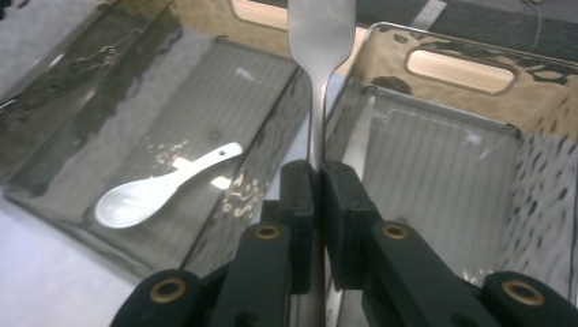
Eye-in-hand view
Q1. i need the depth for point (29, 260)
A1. 0.264m

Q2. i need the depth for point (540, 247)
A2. 0.183m

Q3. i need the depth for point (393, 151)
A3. 0.276m

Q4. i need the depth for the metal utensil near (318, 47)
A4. 0.094m

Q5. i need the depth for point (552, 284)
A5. 0.162m

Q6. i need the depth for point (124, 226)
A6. 0.244m

